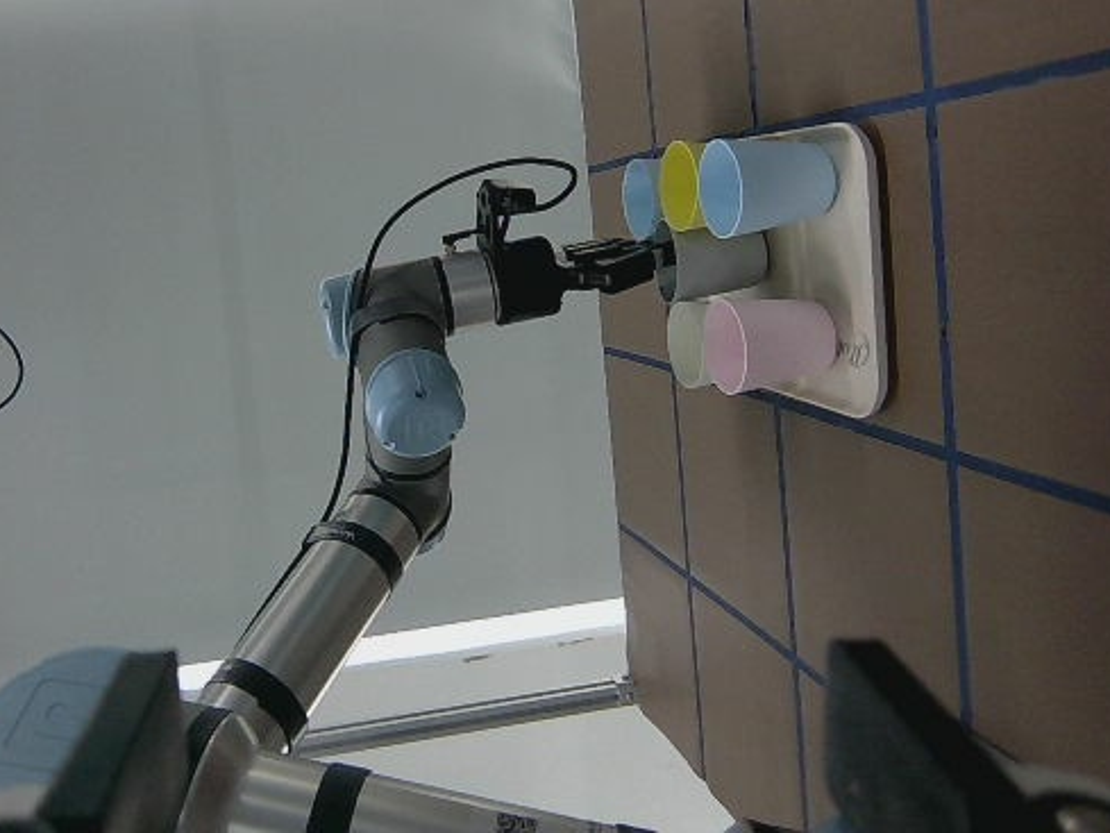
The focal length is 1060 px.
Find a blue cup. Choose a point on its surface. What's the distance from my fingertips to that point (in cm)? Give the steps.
Where the fingertips would meet: pixel (497, 668), depth ≈ 16.0 cm
Blue cup: pixel (757, 184), depth ≈ 78.8 cm
Forward = object depth - fingertip depth = 78.8 - 16.0 = 62.8 cm
Right of the fingertips ≈ 24.0 cm
Down from the fingertips ≈ -13.5 cm
Straight-line distance = √(forward² + right² + down²) = √(62.8² + 24.0² + (-13.5)²) = 68.6 cm
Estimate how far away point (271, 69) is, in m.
2.584
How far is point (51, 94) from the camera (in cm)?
251.8
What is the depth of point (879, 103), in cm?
74.4
